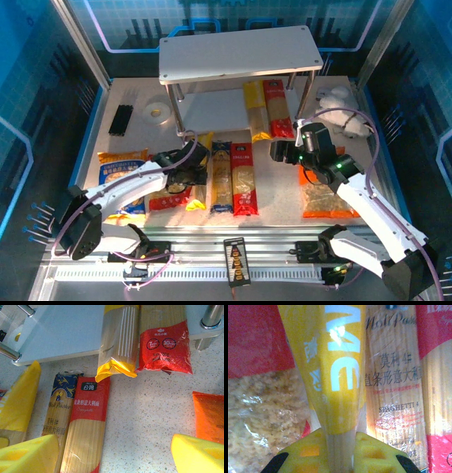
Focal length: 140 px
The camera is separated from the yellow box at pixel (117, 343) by 9 inches.
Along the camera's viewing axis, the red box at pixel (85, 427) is 11 inches out.
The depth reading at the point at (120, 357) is 9 inches.
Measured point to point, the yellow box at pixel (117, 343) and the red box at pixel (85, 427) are 7 inches apart.
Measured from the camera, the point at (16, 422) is 12 inches away.
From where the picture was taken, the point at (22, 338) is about 16 inches away.
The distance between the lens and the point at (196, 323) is 10 inches.
